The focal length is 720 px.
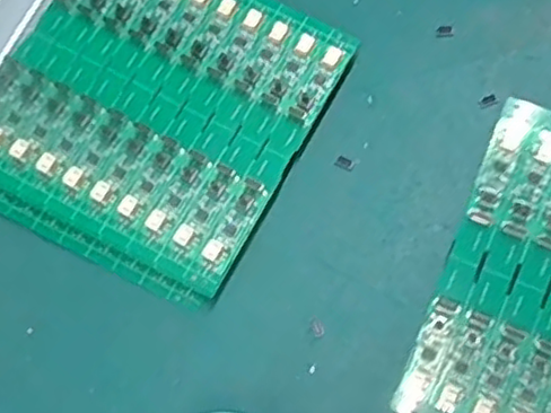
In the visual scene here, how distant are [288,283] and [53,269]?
10.5 centimetres

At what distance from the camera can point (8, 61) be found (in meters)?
0.343

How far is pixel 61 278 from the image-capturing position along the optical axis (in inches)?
13.06

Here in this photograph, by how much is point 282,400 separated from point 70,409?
0.292 feet

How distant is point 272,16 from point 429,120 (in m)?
0.089

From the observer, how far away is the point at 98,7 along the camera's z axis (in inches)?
13.91

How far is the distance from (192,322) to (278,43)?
0.439ft

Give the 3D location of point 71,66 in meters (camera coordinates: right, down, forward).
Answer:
(-0.093, -0.065, 0.346)

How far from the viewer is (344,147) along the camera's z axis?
334 millimetres

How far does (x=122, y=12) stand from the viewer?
0.351 metres

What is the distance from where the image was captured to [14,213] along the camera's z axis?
1.114ft

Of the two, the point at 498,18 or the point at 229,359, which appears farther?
the point at 498,18

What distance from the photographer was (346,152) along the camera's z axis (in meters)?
0.333

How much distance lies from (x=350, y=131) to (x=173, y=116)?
0.267ft

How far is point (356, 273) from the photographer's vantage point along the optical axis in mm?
314

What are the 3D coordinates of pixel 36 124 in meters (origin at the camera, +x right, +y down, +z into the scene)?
(-0.106, -0.037, 0.338)

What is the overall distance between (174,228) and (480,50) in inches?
6.62

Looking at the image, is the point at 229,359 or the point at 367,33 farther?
the point at 367,33

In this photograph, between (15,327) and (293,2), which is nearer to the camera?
(15,327)

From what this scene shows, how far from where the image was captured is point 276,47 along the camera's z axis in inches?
13.36

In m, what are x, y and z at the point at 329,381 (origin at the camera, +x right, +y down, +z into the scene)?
(0.023, 0.073, 0.300)
